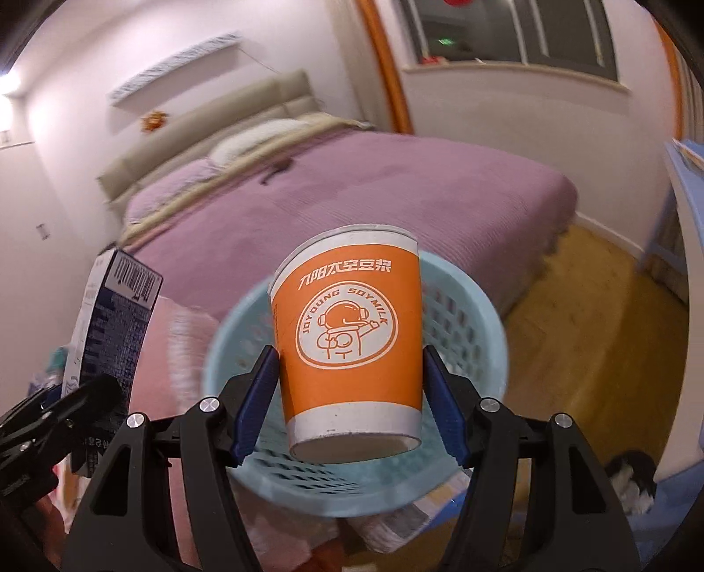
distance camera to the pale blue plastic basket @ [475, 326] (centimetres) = 20.8
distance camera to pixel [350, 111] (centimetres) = 220.9
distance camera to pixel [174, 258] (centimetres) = 89.7
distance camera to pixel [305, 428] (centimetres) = 9.3
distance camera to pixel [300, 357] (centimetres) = 10.9
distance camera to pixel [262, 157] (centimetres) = 140.3
